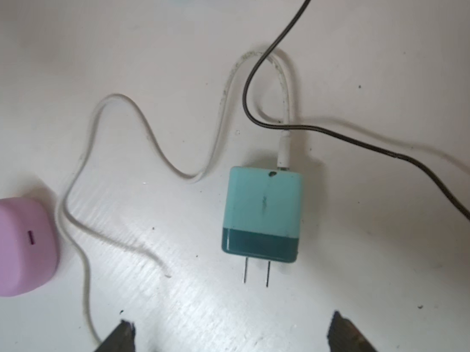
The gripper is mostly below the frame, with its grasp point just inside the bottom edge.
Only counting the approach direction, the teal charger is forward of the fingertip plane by 2.6 inches.
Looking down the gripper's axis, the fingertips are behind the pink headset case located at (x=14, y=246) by 3.0 inches.
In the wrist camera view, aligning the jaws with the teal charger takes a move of 0.7 inches right and 0.1 inches up.
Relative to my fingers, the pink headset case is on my left.
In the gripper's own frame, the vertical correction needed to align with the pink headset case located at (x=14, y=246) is 1.1 inches down.
